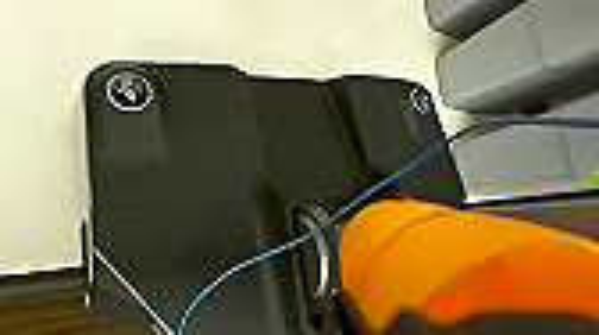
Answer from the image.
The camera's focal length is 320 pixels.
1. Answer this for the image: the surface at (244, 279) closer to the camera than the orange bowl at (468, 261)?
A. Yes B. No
B. No
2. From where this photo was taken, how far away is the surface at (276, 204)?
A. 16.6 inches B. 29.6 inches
A. 16.6 inches
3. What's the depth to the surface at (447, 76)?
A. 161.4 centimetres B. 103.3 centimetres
B. 103.3 centimetres
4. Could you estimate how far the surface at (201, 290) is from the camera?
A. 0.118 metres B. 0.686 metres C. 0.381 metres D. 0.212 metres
C. 0.381 metres
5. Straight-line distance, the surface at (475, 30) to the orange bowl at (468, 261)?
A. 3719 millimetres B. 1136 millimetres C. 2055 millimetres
B. 1136 millimetres
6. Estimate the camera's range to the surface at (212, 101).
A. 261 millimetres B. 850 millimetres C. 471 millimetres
C. 471 millimetres
